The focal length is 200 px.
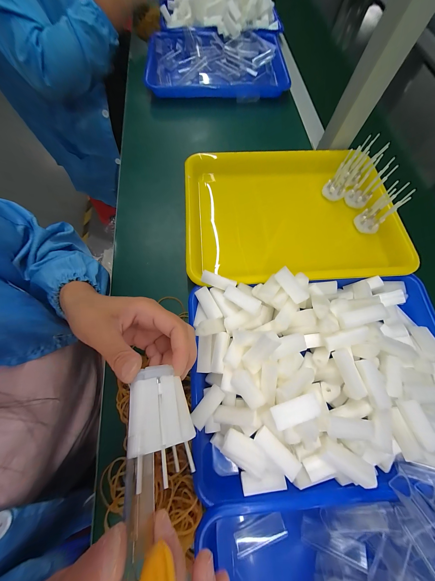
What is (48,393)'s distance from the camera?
0.714 ft

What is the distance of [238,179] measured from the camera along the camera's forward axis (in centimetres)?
37.8

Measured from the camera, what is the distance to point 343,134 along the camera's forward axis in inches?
13.84

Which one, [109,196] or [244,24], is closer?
[244,24]

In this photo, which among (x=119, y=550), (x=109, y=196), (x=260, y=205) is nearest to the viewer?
(x=119, y=550)

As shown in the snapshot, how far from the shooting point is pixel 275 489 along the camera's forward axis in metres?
0.205

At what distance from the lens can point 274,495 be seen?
20.2cm

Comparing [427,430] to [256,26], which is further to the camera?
[256,26]

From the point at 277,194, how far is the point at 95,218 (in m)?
1.279

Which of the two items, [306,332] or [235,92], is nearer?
[306,332]

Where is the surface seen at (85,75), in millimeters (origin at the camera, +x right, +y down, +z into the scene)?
(-352, -573, 530)

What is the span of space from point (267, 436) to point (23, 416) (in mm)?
242

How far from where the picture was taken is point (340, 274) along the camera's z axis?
27.7 centimetres

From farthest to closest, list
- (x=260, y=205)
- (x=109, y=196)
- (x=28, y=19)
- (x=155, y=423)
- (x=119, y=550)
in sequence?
1. (x=109, y=196)
2. (x=28, y=19)
3. (x=260, y=205)
4. (x=155, y=423)
5. (x=119, y=550)

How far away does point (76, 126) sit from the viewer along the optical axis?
666 millimetres

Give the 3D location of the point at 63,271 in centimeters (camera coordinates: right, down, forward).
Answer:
(-17.9, -2.2, 23.1)

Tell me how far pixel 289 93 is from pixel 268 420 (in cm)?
62.5

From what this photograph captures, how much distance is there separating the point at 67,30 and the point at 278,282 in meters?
0.778

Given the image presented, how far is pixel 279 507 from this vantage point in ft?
0.640

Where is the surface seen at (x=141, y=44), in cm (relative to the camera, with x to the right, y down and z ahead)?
(-21.0, -68.1, 55.1)

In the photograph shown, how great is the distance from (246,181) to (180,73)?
389mm

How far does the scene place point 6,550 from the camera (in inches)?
6.70

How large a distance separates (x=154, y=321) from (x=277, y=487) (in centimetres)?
21.3
